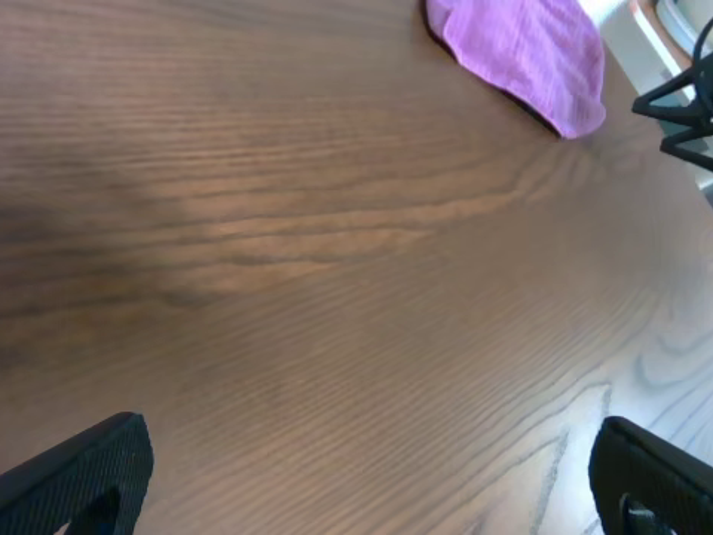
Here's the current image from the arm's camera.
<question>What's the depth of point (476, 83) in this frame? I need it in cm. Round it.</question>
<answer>~51 cm</answer>
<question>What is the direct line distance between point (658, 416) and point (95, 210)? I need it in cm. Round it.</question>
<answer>~49 cm</answer>
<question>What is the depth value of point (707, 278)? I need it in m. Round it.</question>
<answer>~0.64 m</answer>
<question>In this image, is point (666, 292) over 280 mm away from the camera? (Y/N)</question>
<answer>Y</answer>
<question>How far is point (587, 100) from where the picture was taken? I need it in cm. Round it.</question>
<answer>~60 cm</answer>
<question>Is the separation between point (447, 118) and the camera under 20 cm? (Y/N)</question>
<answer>N</answer>
